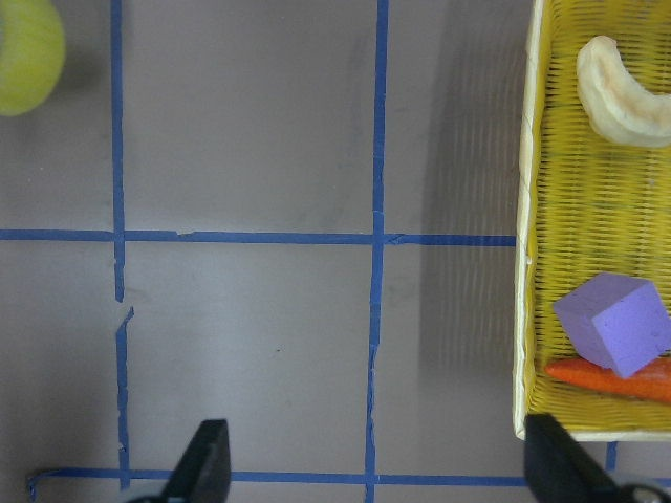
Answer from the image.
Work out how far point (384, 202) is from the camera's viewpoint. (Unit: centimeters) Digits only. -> 46
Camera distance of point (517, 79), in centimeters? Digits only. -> 44
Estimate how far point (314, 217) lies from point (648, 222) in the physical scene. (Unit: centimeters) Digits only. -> 31
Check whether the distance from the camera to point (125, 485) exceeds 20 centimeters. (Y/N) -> Y
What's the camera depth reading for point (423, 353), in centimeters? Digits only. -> 47
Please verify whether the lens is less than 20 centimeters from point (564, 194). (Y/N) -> N
